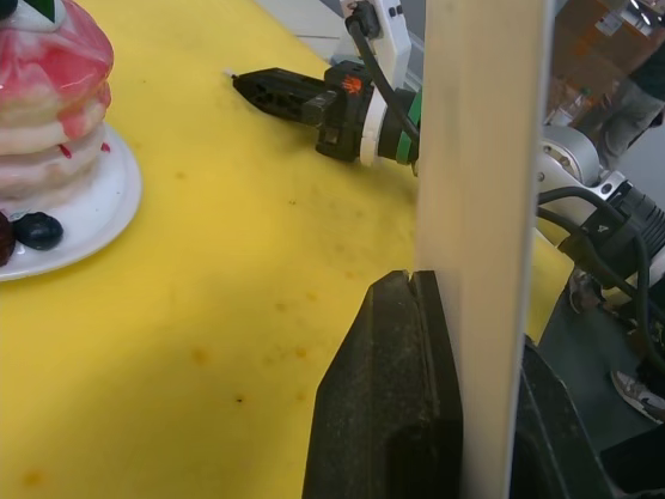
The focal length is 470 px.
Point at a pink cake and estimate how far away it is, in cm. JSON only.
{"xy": [54, 72], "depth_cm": 14.8}
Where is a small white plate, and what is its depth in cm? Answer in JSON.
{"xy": [99, 213], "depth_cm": 18.5}
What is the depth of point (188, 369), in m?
0.170
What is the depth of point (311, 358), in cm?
20.4
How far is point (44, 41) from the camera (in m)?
0.148
